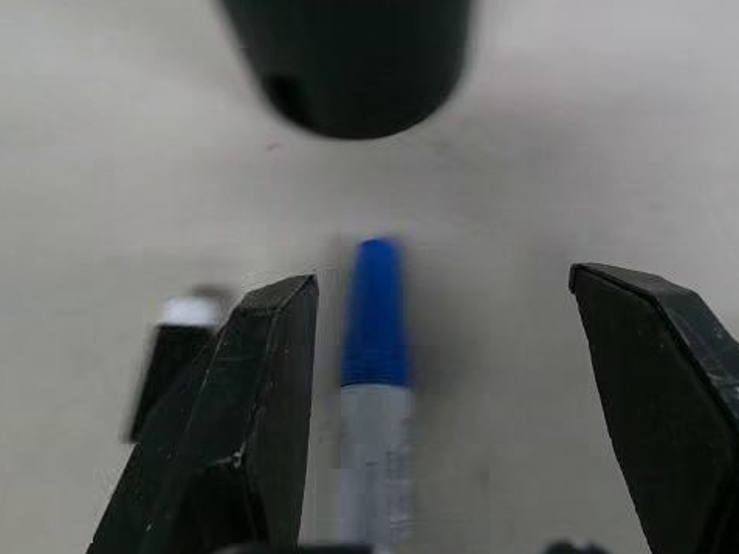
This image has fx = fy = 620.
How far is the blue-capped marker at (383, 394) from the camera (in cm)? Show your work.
Actual size: about 1.4 cm
Edge pixels: (341, 394), (411, 394)
Apparent size = 411 - 341 = 70 px
Distance = focal length * actual size / apparent size = 620 * 1.4 / 70 = 12.4 cm
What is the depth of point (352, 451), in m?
0.119
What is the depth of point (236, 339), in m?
0.074
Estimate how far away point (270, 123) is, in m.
0.166
